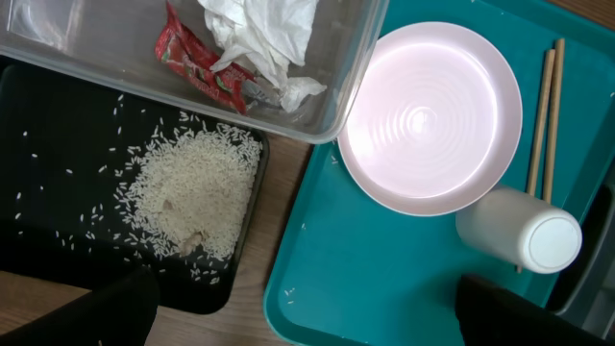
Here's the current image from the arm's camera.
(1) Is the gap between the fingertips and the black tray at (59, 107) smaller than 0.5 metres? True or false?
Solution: True
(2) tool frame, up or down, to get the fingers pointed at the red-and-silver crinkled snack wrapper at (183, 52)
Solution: Move up.
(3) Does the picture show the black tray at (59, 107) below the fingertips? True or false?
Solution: False.
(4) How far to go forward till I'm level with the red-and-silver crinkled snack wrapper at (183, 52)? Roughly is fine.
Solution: The red-and-silver crinkled snack wrapper at (183, 52): 19 centimetres.
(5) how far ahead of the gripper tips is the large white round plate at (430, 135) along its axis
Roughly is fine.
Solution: That'd be 24 centimetres.
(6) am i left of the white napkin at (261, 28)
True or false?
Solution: False
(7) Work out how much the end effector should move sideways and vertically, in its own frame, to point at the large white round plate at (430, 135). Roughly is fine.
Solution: Move 12 centimetres right and 3 centimetres down.
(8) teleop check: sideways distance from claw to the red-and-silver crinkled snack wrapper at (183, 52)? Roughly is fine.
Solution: 10 centimetres left, approximately.
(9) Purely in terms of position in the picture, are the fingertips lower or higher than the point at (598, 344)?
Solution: The fingertips are higher in the picture.
